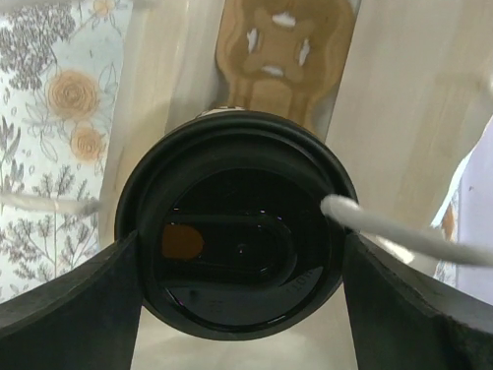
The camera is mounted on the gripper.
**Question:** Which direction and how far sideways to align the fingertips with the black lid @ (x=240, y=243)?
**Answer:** Left by 0.1 centimeters

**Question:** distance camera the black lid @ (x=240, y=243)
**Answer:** ~14.2 centimeters

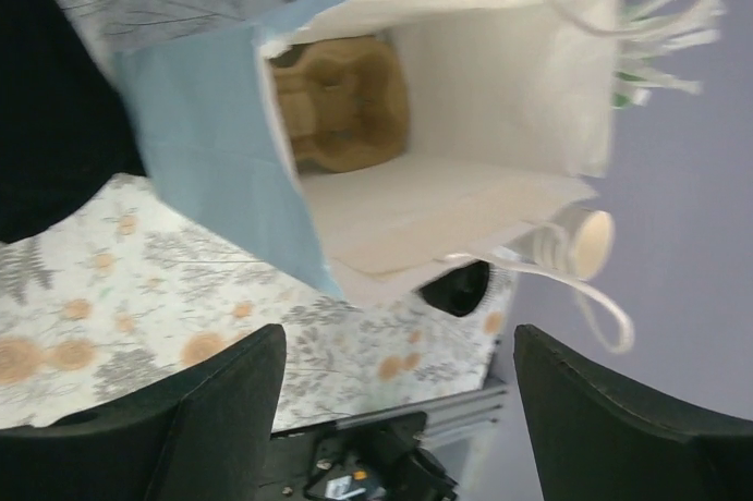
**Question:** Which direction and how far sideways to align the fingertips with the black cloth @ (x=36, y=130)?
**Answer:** Left by 23.0 centimeters

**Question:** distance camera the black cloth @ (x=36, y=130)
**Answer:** ~29.0 centimeters

